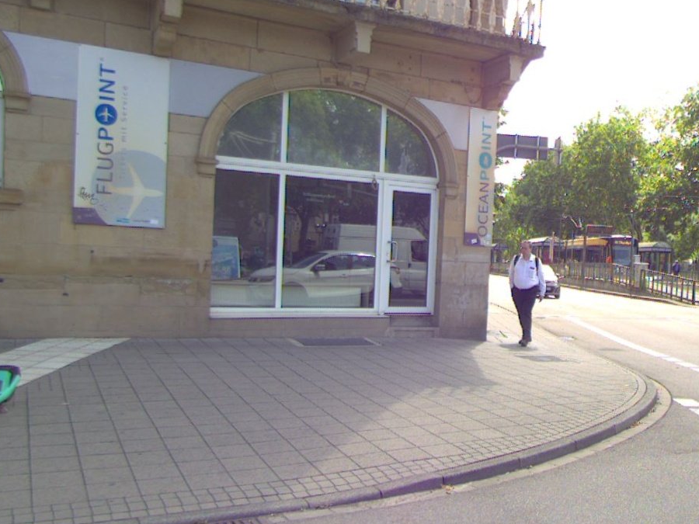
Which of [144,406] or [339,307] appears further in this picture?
[339,307]

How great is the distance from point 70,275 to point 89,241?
0.49 m

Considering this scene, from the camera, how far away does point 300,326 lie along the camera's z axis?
11699 mm

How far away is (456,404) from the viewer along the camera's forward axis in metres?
7.27

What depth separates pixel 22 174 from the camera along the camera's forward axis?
10.3m

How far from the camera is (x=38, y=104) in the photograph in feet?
34.0

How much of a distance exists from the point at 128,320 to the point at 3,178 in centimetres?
224

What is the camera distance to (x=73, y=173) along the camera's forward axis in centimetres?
1051

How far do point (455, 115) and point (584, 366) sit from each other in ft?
15.5

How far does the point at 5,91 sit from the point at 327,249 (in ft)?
23.3

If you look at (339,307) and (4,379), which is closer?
(4,379)

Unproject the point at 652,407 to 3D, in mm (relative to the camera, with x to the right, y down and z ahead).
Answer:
(3214, 1486, 7713)

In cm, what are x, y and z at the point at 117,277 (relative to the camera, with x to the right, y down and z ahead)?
(-300, 21, 1076)

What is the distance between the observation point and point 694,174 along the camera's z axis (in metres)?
68.1

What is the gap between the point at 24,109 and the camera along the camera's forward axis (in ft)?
33.9

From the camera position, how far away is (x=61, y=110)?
10453 millimetres

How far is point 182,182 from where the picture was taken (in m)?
11.0

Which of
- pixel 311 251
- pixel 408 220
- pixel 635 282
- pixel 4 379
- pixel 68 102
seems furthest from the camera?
pixel 635 282

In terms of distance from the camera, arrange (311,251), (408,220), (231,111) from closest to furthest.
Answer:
(231,111)
(311,251)
(408,220)

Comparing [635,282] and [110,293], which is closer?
[110,293]

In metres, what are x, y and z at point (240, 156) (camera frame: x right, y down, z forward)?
(-1.52, -1.47, 11.53)

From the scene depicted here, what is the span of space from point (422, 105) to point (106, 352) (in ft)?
19.6

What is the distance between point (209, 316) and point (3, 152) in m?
3.19
